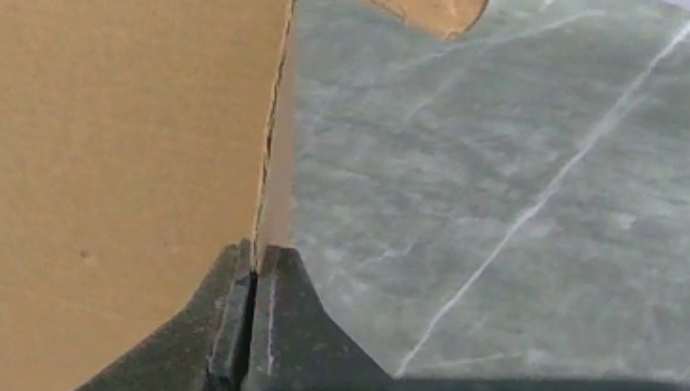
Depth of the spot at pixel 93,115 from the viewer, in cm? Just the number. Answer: 18.5
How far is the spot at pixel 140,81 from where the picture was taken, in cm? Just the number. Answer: 17.7
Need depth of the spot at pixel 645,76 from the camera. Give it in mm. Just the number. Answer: 422
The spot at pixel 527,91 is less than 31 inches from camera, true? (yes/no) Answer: Yes.
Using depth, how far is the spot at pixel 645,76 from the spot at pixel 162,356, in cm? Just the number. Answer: 38.0
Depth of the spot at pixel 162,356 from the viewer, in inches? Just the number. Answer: 3.6
